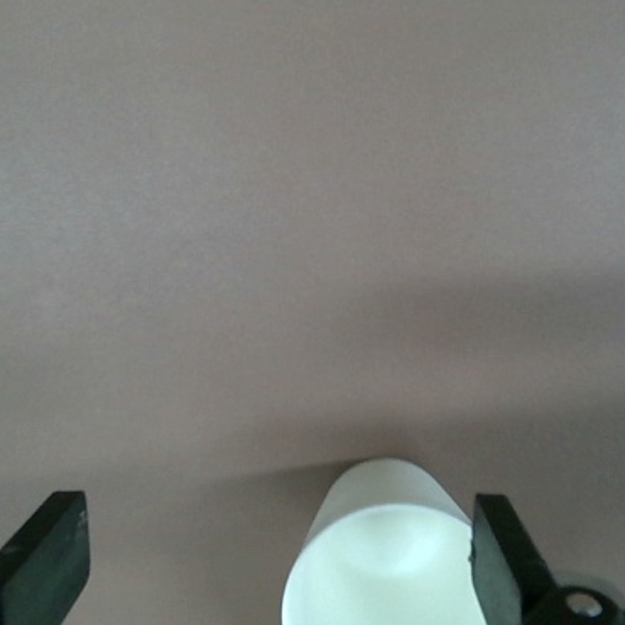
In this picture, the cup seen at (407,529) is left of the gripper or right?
right

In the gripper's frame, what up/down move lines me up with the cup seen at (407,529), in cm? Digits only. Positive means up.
-6.1

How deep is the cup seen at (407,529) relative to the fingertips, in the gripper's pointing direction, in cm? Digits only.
12.6

